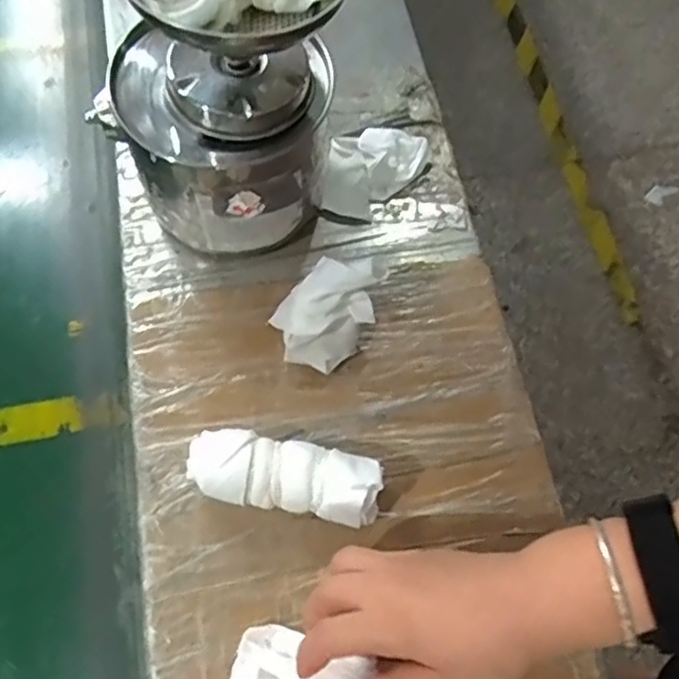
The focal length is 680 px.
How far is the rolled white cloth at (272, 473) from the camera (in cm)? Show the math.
Opposite edges: (188, 450), (382, 489)
Real size ≈ 12.3 cm
Size in pixels = √((382 − 188)² + (489 − 450)²) = 198 px
Depth = focal length × real size / size in pixels = 680 × 12.3 / 198 = 42.2 cm
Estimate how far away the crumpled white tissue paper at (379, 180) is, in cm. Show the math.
Opposite edges: (324, 172), (422, 172)
Real size ≈ 7.6 cm
Size in pixels = 422 − 324 = 98 px
Depth = focal length × real size / size in pixels = 680 × 7.6 / 98 = 52.7 cm
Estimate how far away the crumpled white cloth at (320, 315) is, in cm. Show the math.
Opposite edges: (376, 258), (288, 362)
Real size ≈ 9.0 cm
Size in pixels = √((376 − 288)² + (362 − 258)²) = 136 px
Depth = focal length × real size / size in pixels = 680 × 9.0 / 136 = 45.0 cm
